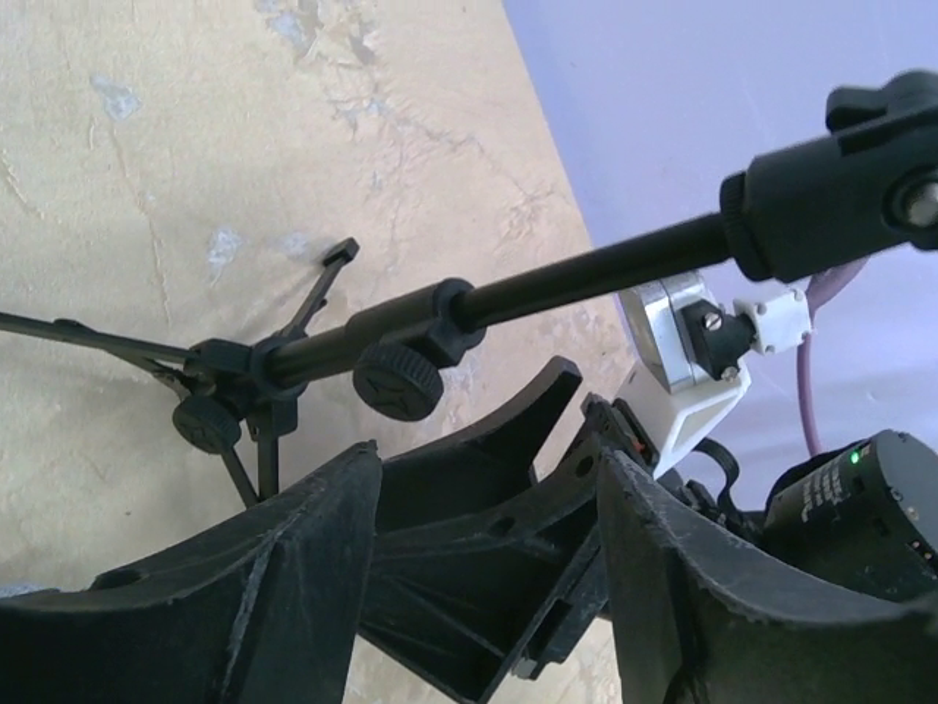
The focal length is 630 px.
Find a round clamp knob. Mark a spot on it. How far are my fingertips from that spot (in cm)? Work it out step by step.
Where the fingertips would meet: pixel (488, 461), depth ~ 14.8 cm
Round clamp knob: pixel (397, 382), depth ~ 16.4 cm
Ahead = object depth - fingertip depth = 16.4 - 14.8 = 1.6 cm
Right of the fingertips ~ -2.5 cm
Down from the fingertips ~ -1.8 cm
Total distance = sqrt(ahead**2 + right**2 + down**2) = sqrt(1.6**2 + (-2.5)**2 + (-1.8)**2) = 3.5 cm
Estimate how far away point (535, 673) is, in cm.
22.4
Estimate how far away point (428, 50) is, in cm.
42.0
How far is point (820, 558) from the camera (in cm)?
21.7
